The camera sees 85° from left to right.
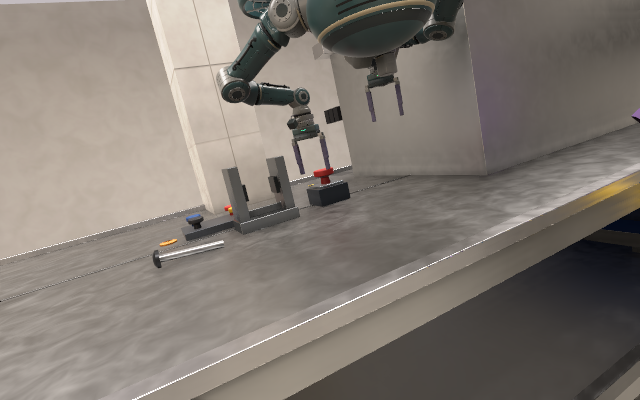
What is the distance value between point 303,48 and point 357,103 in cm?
623.9

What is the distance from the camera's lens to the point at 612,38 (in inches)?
50.76

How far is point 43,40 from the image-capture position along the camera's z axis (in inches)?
210.66

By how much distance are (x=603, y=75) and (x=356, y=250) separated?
127.6 cm

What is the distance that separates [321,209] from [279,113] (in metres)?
6.242

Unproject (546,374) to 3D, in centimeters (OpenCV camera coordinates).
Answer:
(59.5, 45.8, 92.2)

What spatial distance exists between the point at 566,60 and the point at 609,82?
272 millimetres

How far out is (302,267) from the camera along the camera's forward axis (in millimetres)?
625

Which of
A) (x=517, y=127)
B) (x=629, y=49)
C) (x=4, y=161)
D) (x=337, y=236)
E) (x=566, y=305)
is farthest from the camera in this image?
(x=4, y=161)

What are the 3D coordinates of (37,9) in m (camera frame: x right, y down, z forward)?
(-4.266, -2.877, 5.297)

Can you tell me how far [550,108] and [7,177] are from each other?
682.6cm

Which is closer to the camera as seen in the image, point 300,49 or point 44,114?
point 44,114

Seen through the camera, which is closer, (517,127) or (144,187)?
(517,127)

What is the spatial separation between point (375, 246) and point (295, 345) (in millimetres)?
308

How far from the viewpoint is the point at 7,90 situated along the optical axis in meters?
5.205

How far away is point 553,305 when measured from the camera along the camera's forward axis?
3.955 feet

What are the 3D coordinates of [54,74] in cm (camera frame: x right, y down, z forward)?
(-411.3, -194.4, 543.4)

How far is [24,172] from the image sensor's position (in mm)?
5349

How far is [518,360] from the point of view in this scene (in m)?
0.992

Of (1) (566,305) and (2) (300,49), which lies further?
(2) (300,49)

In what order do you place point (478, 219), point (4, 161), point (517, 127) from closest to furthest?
point (478, 219)
point (517, 127)
point (4, 161)

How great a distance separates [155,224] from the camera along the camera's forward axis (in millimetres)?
1593

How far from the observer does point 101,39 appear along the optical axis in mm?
5669
